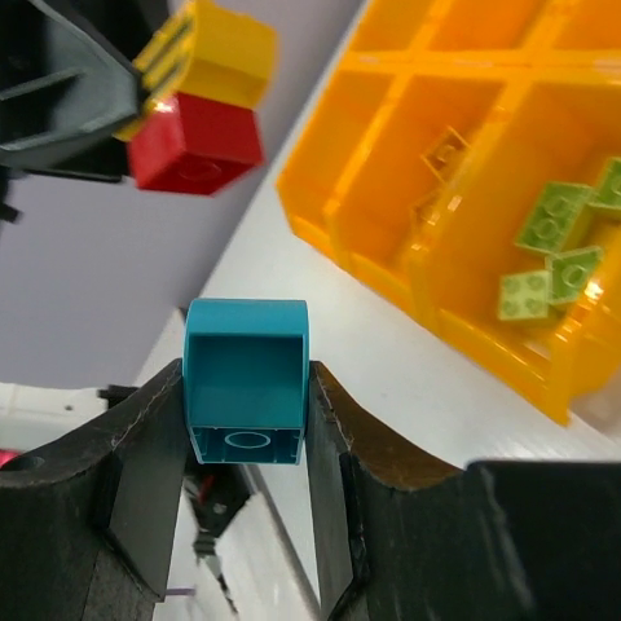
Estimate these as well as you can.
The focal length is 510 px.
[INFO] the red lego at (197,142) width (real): 0.042 meters
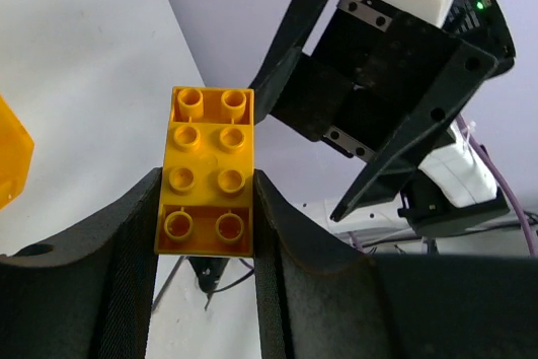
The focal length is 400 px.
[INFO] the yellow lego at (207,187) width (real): 0.030 meters
